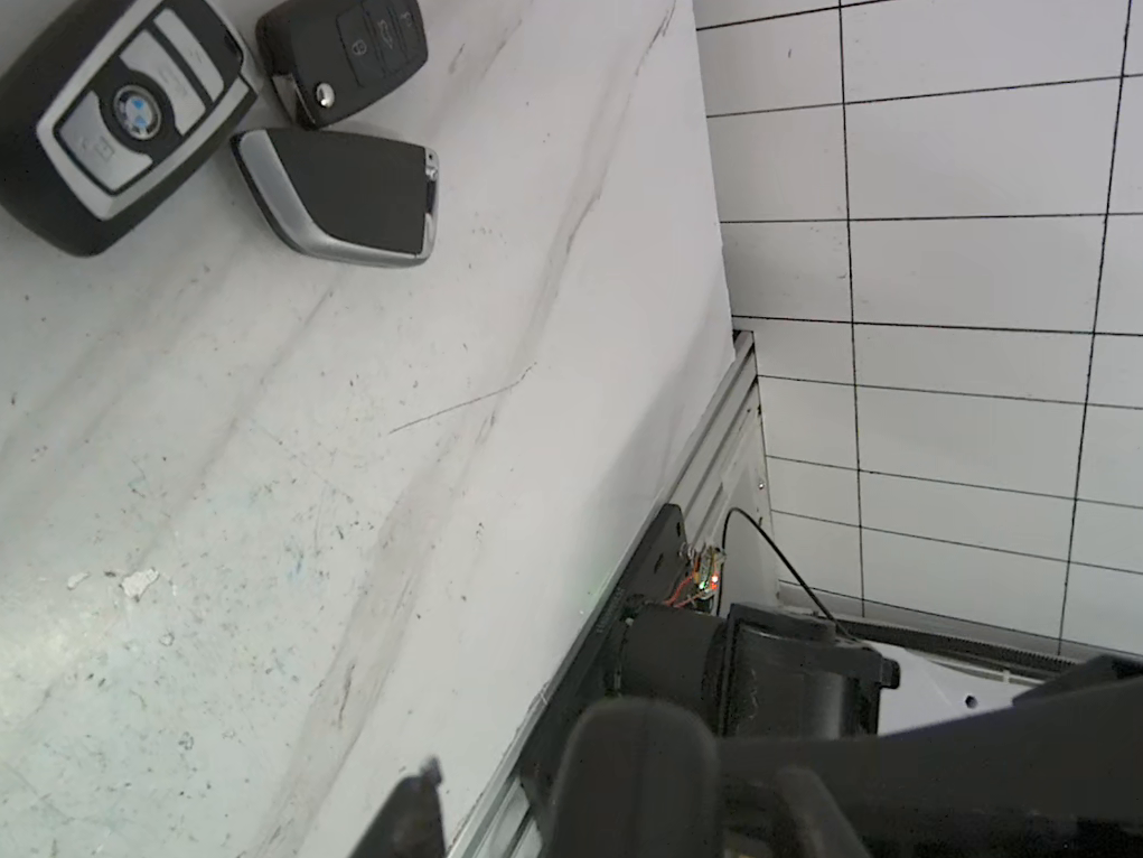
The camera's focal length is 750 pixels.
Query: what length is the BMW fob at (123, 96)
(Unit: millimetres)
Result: 68 mm
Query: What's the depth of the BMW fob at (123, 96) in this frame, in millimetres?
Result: 171 mm
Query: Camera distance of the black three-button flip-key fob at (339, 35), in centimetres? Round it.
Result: 23 cm
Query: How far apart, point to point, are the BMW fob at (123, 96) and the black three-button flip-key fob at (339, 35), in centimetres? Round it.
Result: 7 cm
